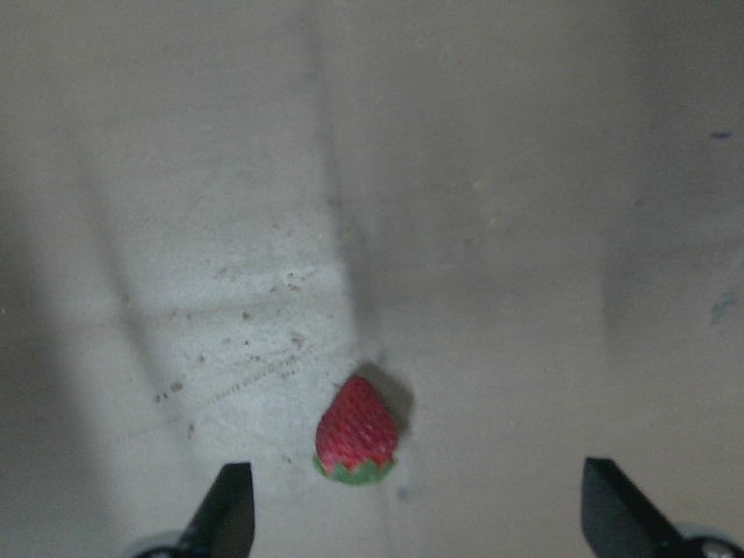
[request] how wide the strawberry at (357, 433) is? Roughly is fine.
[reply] roughly 0.03 m
